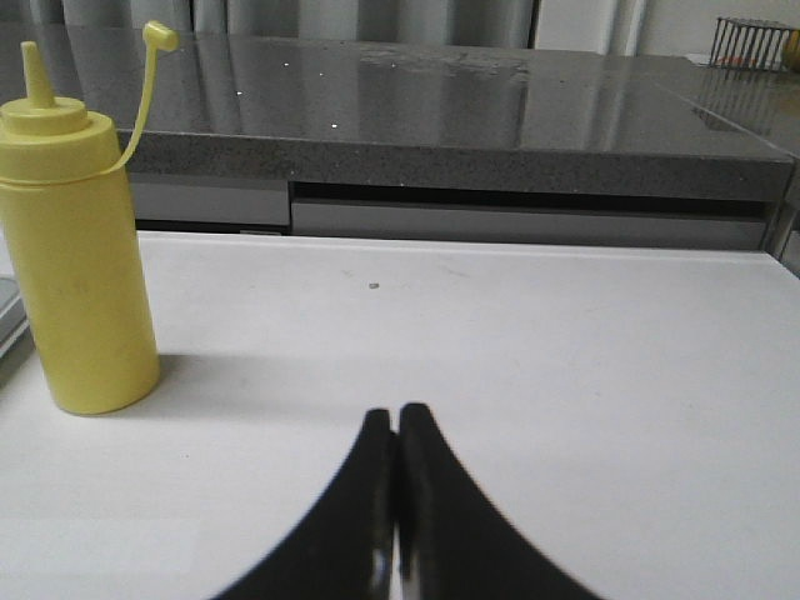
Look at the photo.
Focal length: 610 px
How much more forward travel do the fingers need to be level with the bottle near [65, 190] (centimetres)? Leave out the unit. 19.0
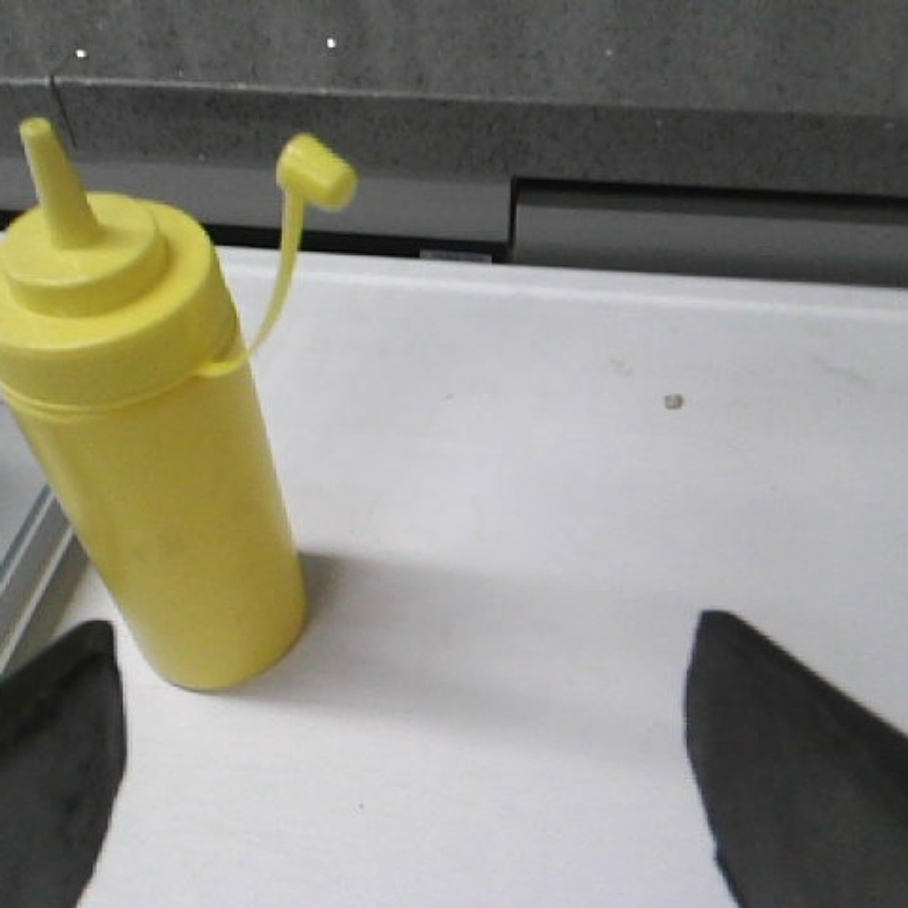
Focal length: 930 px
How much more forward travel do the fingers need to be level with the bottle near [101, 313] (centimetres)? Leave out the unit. 11.0
